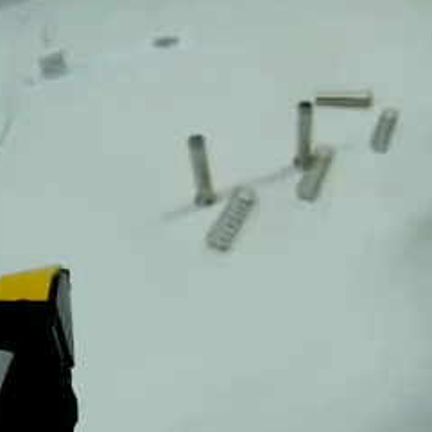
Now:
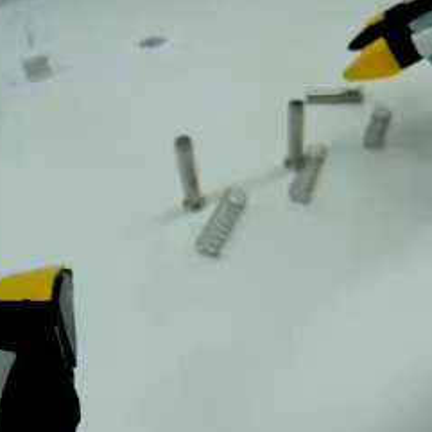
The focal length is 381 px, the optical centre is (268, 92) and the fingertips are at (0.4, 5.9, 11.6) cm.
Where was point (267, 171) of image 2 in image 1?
[277, 169]
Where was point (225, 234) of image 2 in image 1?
[235, 230]
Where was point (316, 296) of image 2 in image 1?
[321, 291]
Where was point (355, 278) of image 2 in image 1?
[360, 275]
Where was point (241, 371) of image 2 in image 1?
[245, 362]
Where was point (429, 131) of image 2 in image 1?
out of view
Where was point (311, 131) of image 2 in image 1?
[319, 132]
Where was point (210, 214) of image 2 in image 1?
[221, 210]
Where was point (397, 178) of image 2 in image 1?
[402, 178]
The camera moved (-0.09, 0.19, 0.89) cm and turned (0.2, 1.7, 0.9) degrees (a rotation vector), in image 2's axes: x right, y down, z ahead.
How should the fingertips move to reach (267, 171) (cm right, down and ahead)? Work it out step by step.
In image 1: (277, 169)
Lens distortion: small
With the camera's turn undone = (277, 169) rotated by (-0.2, -1.7, -0.9) degrees = (267, 170)
Shift in y = 170 - 171 = -1 px, too small to triangulate
Estimated depth ~ 29.6 cm
Right of the camera = (x - centre x) * depth / focal length = (267 - 268) * 29.6 / 381 = -0.1 cm
Down from the camera = (y - centre y) * depth / focal length = (171 - 92) * 29.6 / 381 = 6.1 cm
Offset = (right, down, depth) - fingertips = (-0.1, 6.1, 29.6) - (0.4, 5.9, 11.6) = (-0.5, 0.2, 18.0) cm
If I closed now, would that point be between the fingertips? no
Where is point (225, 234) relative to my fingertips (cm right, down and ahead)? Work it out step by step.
In image 1: (235, 230)
Lens distortion: small
With the camera's turn undone = (235, 230) rotated by (-0.2, -1.7, -0.9) degrees = (226, 233)
Shift in x = 226 - 225 = 1 px, too small to triangulate
Estimated depth ~ 23.8 cm
Right of the camera ~ -2.8 cm
Down from the camera ~ 9.4 cm
Offset = (right, down, depth) - fingertips = (-2.8, 9.4, 23.8) - (0.4, 5.9, 11.6) = (-3.2, 3.5, 12.2) cm
If I closed now, would that point be between the fingertips? no
